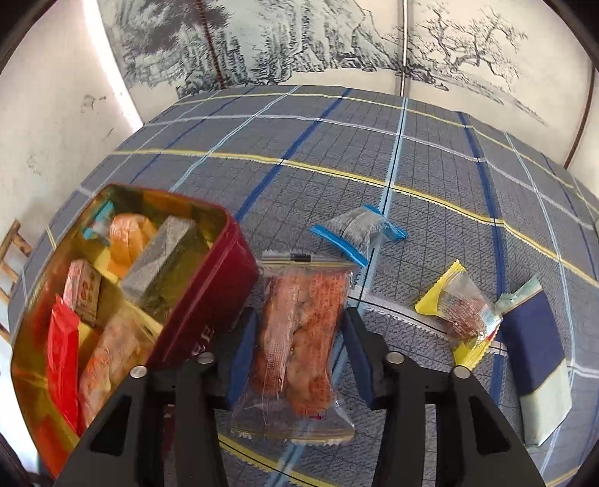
Which of these two is further from the camera: point (248,127), point (230,374)?
Point (248,127) is deeper.
Is point (196,106) at a shallower depth than point (422,356)? (Y/N)
N
what is distance of point (353,120) to the camera
Point (353,120) sits about 27.4 centimeters away.
What distance separates point (399,341) from the camera?
Approximately 11.4 centimeters.
What's the camera depth reading for point (353,323)?
Maybe 9.7 centimeters.
Give an estimate of the distance between point (353,323) and point (399,341).
4.1 centimeters or so.
